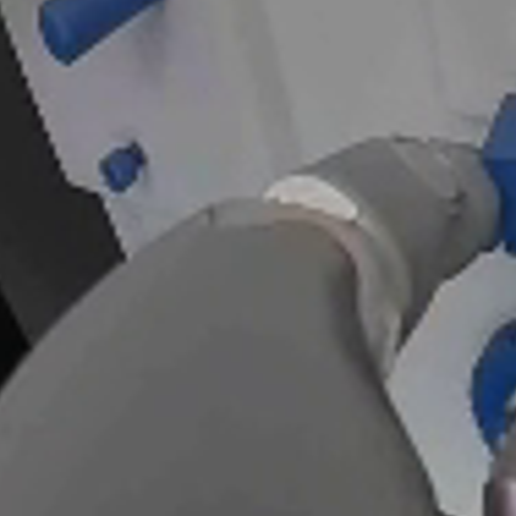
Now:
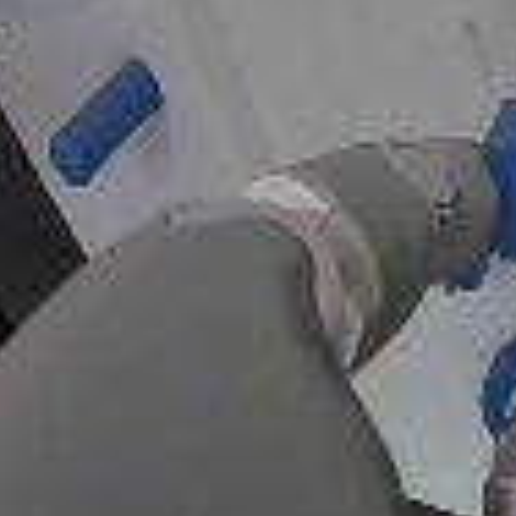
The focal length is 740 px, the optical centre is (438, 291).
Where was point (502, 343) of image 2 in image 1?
[490, 329]
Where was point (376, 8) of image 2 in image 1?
out of view
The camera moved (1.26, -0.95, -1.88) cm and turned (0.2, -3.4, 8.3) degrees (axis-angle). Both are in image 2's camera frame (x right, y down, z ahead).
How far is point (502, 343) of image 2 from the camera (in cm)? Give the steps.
Same point in image 1: (490, 329)
Lens distortion: too large to triangulate
Depth by eye ~ 23.4 cm
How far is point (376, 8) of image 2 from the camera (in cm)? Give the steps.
Same point in image 1: out of view, so can't triangulate
Depth by eye ~ 17.1 cm
